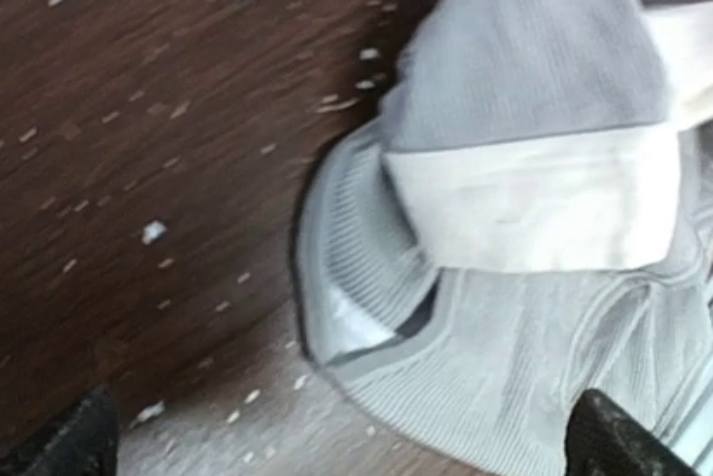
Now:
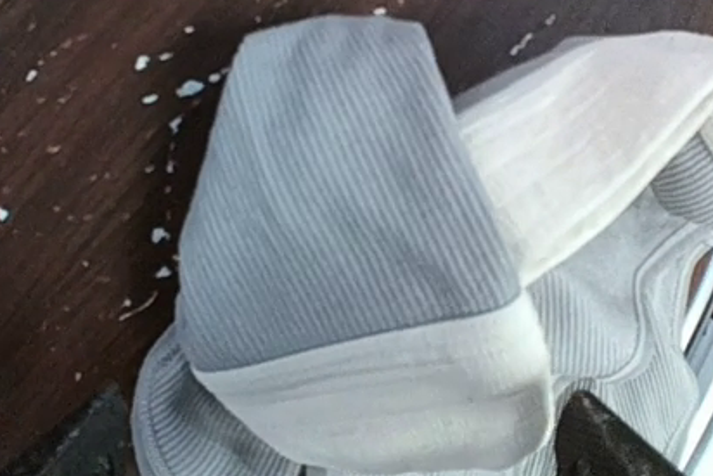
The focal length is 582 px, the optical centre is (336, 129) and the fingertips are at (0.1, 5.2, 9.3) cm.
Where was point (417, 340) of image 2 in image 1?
[594, 142]
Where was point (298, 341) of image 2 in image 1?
[497, 134]
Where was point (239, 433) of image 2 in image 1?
[396, 234]
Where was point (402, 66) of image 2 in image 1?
out of view
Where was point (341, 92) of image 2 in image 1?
out of view
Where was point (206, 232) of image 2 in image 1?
[445, 36]
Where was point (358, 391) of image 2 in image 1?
[534, 182]
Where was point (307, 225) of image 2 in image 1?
[534, 48]
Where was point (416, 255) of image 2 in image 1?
[602, 80]
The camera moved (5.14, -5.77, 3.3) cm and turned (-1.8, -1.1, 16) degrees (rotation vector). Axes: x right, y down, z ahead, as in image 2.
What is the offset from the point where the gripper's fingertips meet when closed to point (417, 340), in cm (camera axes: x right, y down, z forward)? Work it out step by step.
Match in image 1: (594, 142)
Lens distortion: significant, but it mostly cancels in the depth
Without the rotation = (594, 142) rotated by (1.8, 1.1, -16) degrees = (599, 50)
Shift in y = 50 - 340 = -290 px
Pixels from centre = 50 - 129 = -79 px
Depth = (focal length · move down - pixels from centre · move ahead) / shift = (582 · (-5.77) - (-79) · 3.3) / (-290) = (-3358.14 - (-260.7)) / (-290) = -3097.44 / (-290) = 10.7 cm
Right of the camera ≈ 1.6 cm
Down from the camera ≈ 4.1 cm
Offset = (right, down, depth) - fingertips = (1.6, 4.1, 10.7) - (0.1, 5.2, 9.3) = (1.5, -1.1, 1.4) cm
Between the fingers? no
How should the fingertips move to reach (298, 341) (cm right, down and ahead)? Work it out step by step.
Match in image 1: (497, 134)
Lens distortion: small
Without the rotation = (497, 134) rotated by (1.8, 1.1, -16) degrees = (502, 69)
Shift in y = 69 - 341 = -272 px
Pixels from centre = 69 - 129 = -60 px
Depth = (focal length · move down - pixels from centre · move ahead) / shift = (582 · (-5.77) - (-60) · 3.3) / (-272) = (-3358.14 - (-198)) / (-272) = -3160.14 / (-272) = 11.6 cm
Right of the camera ≈ -0.8 cm
Down from the camera ≈ 4.4 cm
Offset = (right, down, depth) - fingertips = (-0.8, 4.4, 11.6) - (0.1, 5.2, 9.3) = (-0.9, -0.8, 2.3) cm
Between the fingers? no
